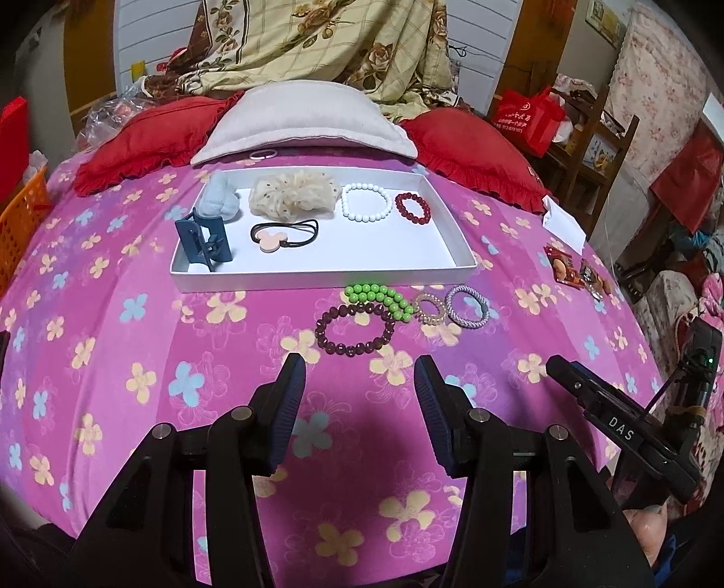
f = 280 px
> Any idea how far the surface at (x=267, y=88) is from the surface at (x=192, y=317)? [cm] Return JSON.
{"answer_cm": 50.8}
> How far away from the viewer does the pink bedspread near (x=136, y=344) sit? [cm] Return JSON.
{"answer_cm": 21.0}
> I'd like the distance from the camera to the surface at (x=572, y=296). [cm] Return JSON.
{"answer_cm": 35.1}
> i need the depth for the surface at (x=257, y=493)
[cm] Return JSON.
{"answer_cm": 16.2}
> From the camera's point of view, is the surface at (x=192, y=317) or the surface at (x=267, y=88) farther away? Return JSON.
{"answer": "surface at (x=267, y=88)"}
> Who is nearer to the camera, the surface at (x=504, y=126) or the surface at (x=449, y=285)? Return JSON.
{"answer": "surface at (x=449, y=285)"}
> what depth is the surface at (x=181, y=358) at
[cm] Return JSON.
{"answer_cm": 21.4}
